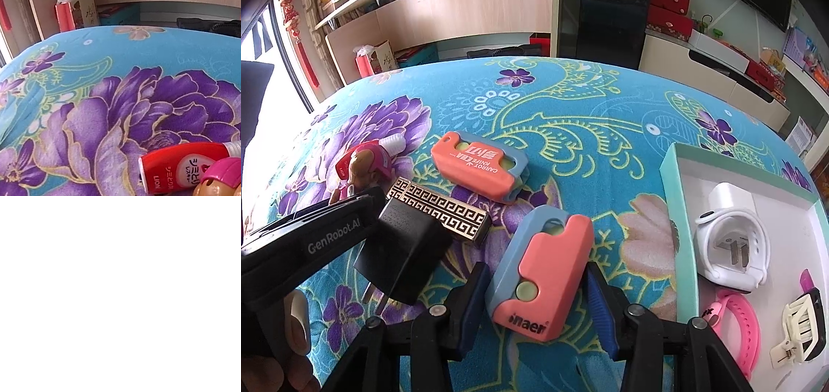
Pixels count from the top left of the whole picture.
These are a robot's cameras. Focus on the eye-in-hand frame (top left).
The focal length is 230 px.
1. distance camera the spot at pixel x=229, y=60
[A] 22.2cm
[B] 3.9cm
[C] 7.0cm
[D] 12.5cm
[A]
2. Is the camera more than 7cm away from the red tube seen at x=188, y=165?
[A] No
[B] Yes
[B]
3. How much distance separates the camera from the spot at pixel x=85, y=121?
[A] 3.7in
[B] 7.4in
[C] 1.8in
[B]
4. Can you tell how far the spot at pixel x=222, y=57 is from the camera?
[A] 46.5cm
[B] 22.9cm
[B]
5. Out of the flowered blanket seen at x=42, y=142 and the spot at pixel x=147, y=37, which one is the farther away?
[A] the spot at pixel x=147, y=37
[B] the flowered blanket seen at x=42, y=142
[A]
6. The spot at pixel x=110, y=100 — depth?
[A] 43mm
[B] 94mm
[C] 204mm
[C]
